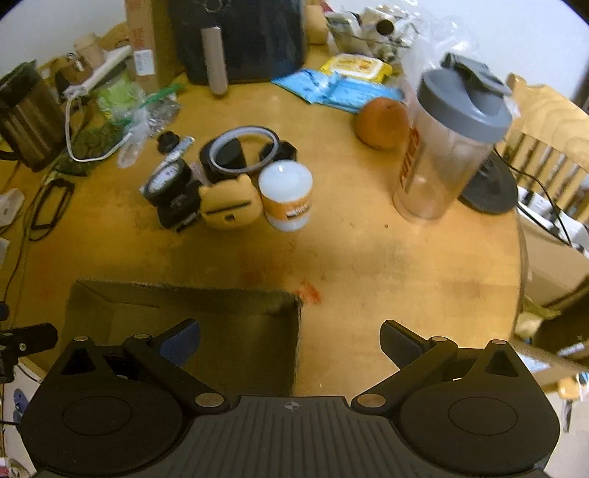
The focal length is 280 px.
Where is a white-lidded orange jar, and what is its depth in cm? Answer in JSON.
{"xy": [287, 200], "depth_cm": 26.8}
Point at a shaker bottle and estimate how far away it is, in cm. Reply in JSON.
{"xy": [445, 147], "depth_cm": 20.2}
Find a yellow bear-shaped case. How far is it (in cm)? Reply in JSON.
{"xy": [230, 206], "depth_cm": 28.7}
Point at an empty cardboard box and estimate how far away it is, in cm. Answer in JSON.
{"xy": [184, 291], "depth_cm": 22.3}
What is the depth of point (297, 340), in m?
0.191
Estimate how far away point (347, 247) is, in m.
0.307
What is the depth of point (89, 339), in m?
0.076
